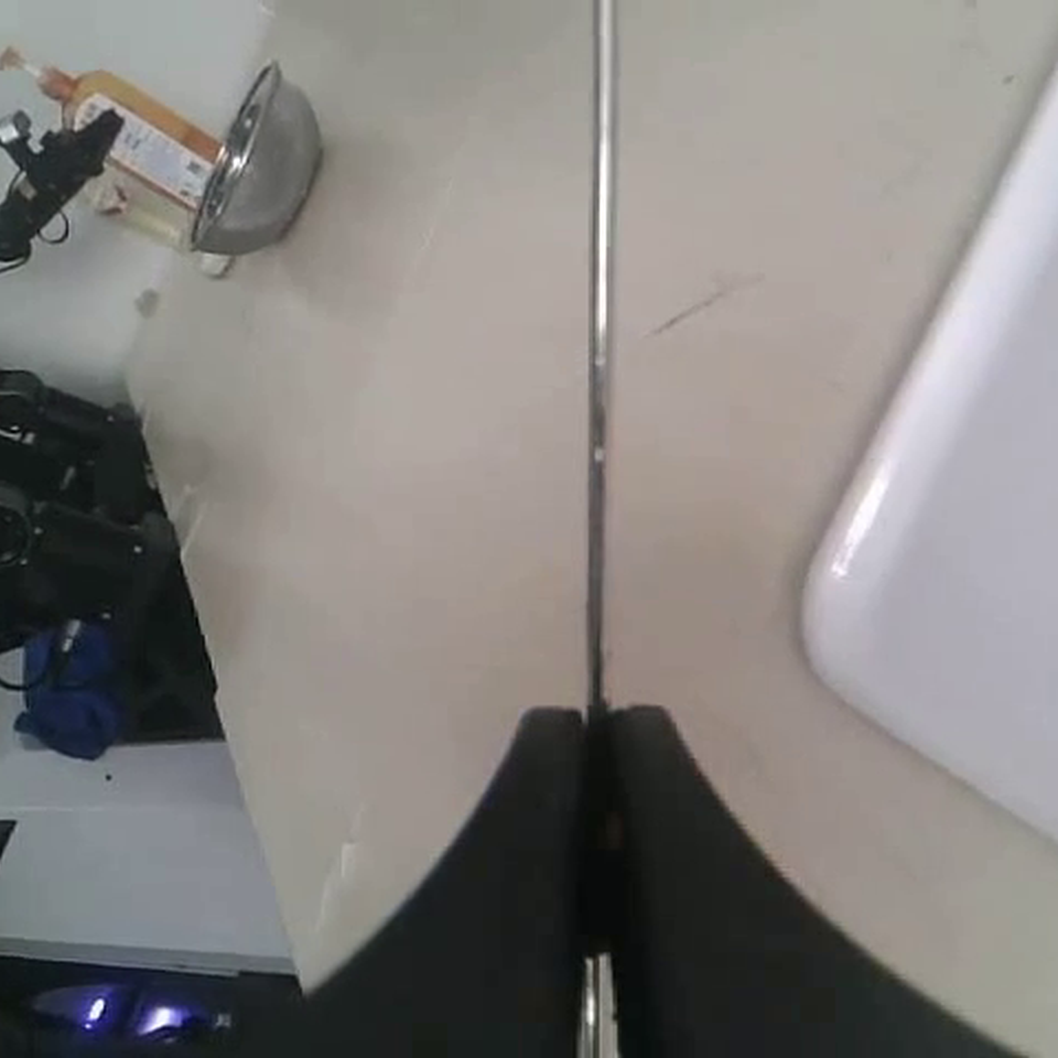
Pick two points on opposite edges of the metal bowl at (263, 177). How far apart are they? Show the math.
Actual size ≈ 19.8 cm
Opposite edges: (231, 254), (298, 88)
Apparent size = √((298 - 231)² + (254 - 88)²) = 179 px
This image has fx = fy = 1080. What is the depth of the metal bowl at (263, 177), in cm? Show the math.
Depth = focal length · actual size / apparent size = 1080 · 19.8 / 179 = 119.5 cm
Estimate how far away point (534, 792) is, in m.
0.10
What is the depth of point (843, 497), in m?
0.33
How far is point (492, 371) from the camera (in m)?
0.59
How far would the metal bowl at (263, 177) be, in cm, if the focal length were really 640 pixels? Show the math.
Depth = focal length · actual size / apparent size = 640 · 19.8 / 179 = 70.8 cm
